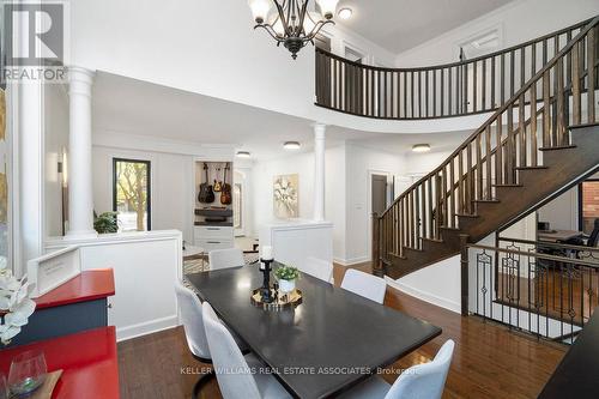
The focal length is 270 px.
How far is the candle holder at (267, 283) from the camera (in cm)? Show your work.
Edges: (266, 259), (267, 303)
Actual size ≈ 29.9 cm
Apparent size = √((267 − 266)² + (303 − 259)²) = 44 px
Depth = focal length × actual size / apparent size = 270 × 29.9 / 44 = 183.5 cm
